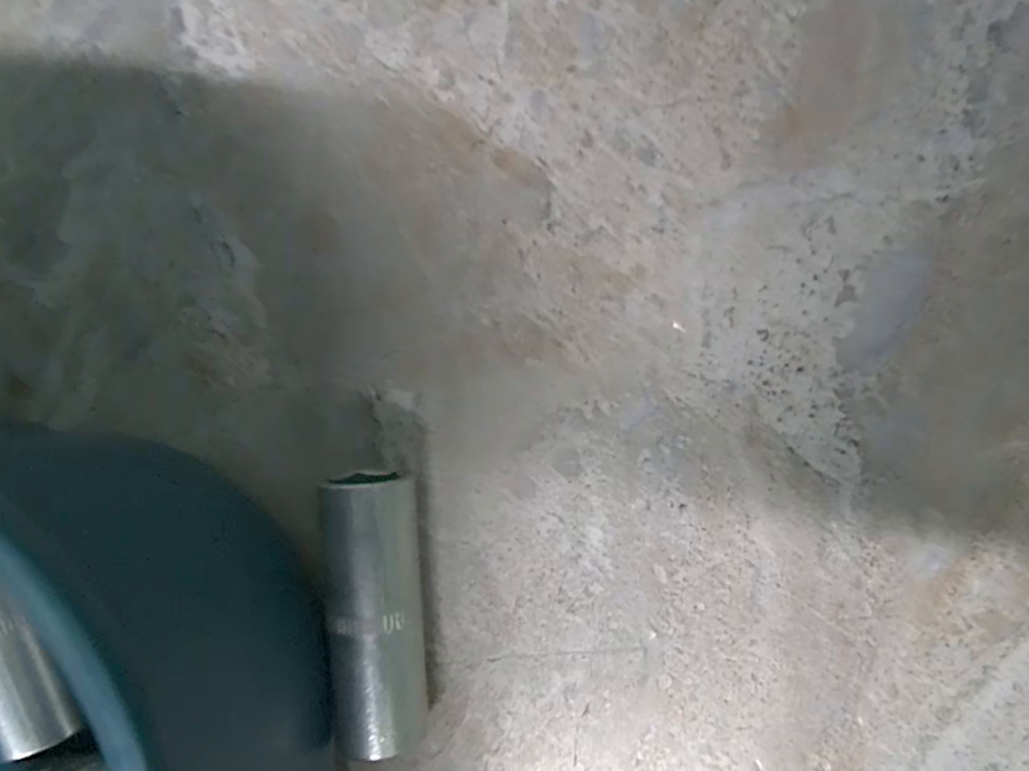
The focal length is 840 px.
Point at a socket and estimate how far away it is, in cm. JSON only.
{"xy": [373, 617], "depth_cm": 14.4}
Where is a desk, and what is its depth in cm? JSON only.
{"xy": [968, 404], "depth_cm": 13.8}
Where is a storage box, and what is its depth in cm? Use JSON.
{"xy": [241, 586], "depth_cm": 13.1}
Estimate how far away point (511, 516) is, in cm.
15.2
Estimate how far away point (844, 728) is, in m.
0.150
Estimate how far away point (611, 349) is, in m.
0.144
